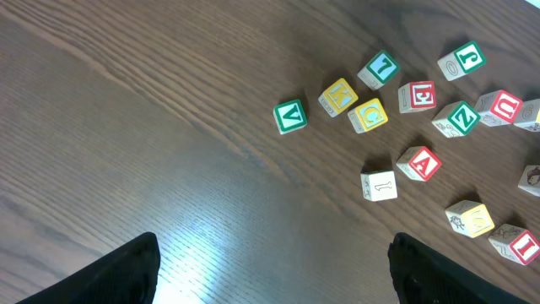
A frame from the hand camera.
viewer distance to the surface at column 131, row 105: 33.1 centimeters.
viewer distance to the surface at column 516, row 196: 33.8 centimeters.
viewer distance to the surface at column 430, row 282: 7.0 centimeters.
viewer distance to the surface at column 513, row 226: 32.2 centimeters.
viewer distance to the surface at column 38, row 188: 32.6 centimeters.
viewer distance to the surface at column 409, row 148: 33.2 centimeters.
